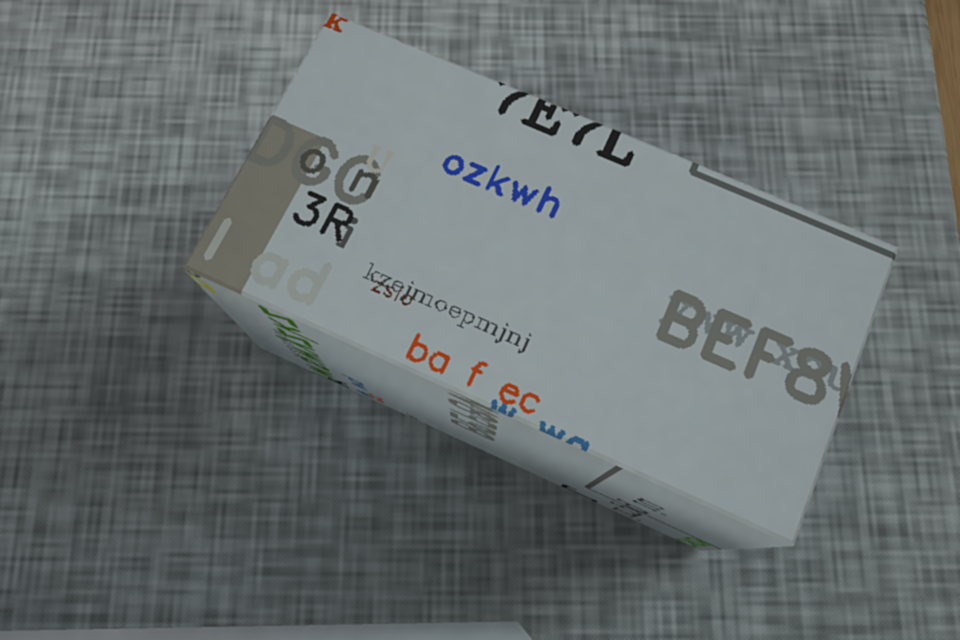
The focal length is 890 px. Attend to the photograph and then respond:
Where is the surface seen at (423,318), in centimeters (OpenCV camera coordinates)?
(-1.2, 0.0, 18.7)

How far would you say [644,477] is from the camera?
0.179 m

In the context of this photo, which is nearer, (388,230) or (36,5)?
(388,230)

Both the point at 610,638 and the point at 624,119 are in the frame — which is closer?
the point at 610,638

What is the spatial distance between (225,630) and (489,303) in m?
0.113

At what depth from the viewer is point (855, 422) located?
257 millimetres

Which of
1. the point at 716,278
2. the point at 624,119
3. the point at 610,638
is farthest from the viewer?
the point at 624,119

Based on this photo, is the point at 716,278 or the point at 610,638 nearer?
the point at 716,278

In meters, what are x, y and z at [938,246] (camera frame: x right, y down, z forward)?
(0.140, -0.022, 0.272)

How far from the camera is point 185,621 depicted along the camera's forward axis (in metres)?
0.241

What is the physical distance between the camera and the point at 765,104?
28.4 cm

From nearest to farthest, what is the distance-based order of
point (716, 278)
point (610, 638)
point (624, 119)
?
1. point (716, 278)
2. point (610, 638)
3. point (624, 119)

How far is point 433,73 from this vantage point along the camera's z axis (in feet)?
0.662

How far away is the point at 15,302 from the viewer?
0.264 meters

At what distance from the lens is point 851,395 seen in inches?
10.22

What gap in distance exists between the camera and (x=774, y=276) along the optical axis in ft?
0.623

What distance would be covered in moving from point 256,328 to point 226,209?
0.139ft

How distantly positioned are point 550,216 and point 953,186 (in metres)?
0.946

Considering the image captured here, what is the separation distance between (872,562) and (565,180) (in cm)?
14.3

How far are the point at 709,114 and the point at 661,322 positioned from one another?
12.1cm

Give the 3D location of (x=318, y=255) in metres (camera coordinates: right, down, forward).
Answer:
(-0.035, -0.014, 0.190)

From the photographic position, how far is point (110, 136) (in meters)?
0.278
